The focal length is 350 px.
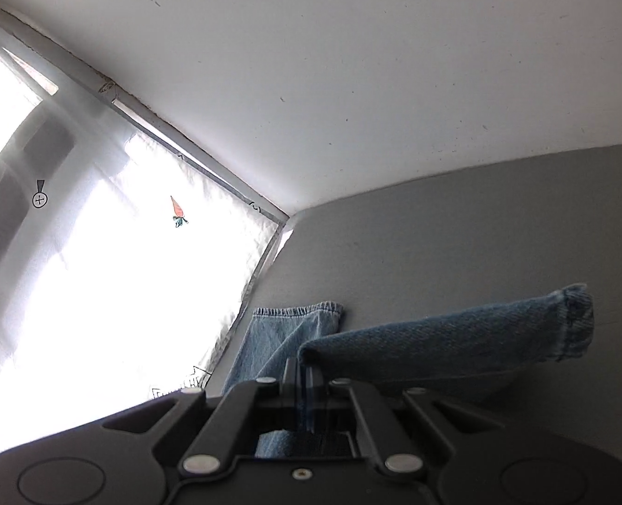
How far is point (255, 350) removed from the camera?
1.687 ft

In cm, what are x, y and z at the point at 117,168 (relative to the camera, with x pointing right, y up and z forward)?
(-32.5, 14.9, 49.8)

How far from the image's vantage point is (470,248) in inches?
12.91

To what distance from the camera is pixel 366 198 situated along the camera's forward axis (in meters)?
0.537

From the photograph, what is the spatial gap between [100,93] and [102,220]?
23.1 centimetres

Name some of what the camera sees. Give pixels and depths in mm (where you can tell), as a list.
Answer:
- grey table (507, 236): 299 mm
- bright plastic-covered window (113, 258)

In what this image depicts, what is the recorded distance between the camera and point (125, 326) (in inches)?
19.21

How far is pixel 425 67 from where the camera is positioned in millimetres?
306

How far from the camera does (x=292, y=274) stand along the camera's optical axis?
1.885 feet

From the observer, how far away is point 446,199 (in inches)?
15.66

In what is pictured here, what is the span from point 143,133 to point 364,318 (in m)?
0.482

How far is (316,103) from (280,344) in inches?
12.86

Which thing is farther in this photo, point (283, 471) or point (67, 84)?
point (67, 84)

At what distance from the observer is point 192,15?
0.334 metres

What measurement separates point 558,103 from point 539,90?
0.080ft

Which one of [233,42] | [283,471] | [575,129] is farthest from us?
[233,42]

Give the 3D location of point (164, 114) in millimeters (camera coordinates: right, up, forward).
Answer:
(-257, 250, 534)
